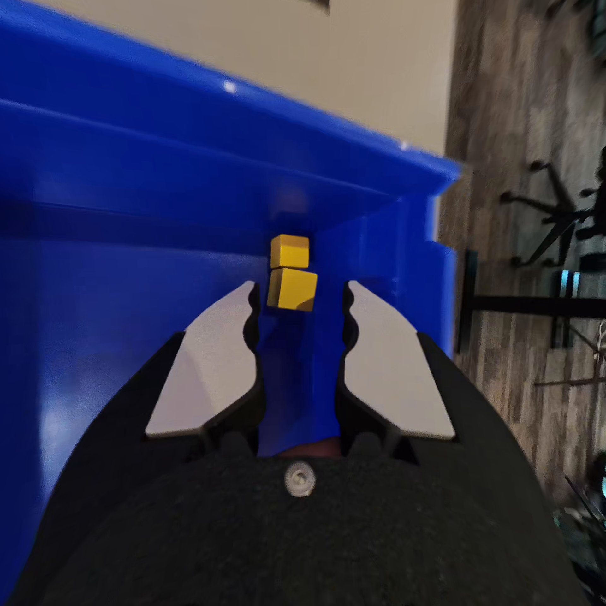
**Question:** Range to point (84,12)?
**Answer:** In this image, the depth of point (84,12) is roughly 13.1 cm.

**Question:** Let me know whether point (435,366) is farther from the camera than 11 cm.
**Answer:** no

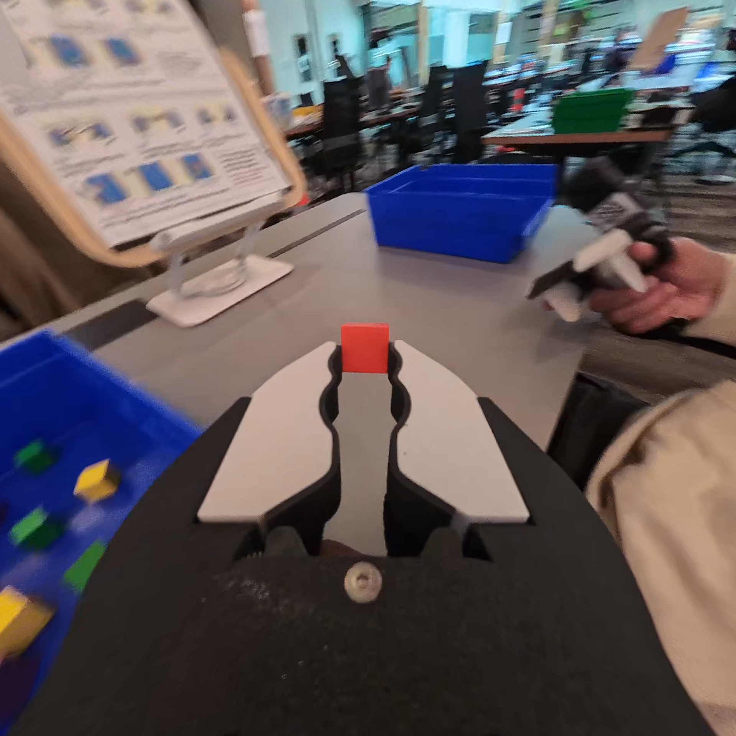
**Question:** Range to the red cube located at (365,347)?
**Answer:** In this image, the depth of the red cube located at (365,347) is roughly 12.7 cm.

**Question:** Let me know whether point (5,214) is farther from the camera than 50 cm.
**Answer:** yes

